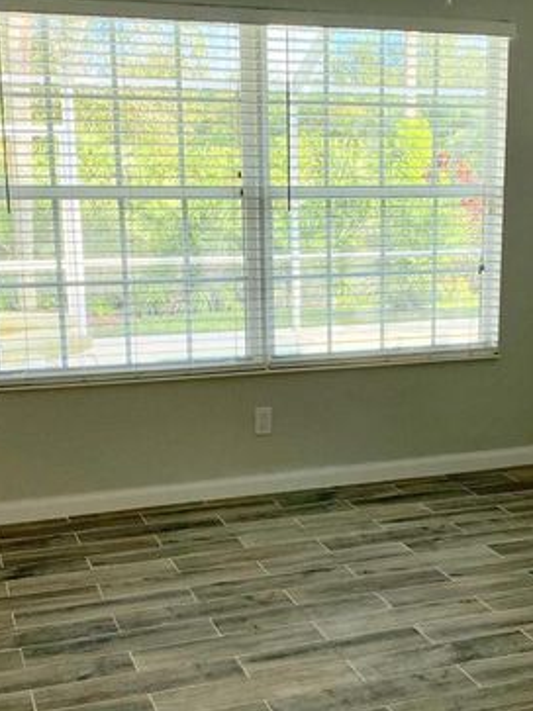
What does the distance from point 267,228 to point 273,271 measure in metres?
0.19

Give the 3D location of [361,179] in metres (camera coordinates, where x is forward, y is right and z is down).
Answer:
(4.72, 0.42, -0.78)

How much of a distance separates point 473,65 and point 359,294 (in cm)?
116

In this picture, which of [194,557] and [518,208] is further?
[518,208]

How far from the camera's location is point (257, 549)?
407 centimetres

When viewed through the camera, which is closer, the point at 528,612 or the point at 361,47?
the point at 528,612

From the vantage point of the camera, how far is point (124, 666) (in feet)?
10.2

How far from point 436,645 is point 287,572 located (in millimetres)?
780

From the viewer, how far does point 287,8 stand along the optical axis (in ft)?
14.8

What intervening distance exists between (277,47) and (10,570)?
238 centimetres

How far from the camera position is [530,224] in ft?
16.5

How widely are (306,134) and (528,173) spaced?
1119mm

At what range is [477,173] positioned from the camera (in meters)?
4.92

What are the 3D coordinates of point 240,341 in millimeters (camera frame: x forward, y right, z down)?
(4668, -113, -58)

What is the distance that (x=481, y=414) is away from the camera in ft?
16.6

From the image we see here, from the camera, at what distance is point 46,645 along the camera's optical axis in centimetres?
327

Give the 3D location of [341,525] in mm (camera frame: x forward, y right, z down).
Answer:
(4315, 311, 701)

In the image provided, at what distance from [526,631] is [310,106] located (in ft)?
8.00

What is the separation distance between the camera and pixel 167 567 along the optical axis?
12.8ft

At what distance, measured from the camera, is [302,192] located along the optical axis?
4.65 m
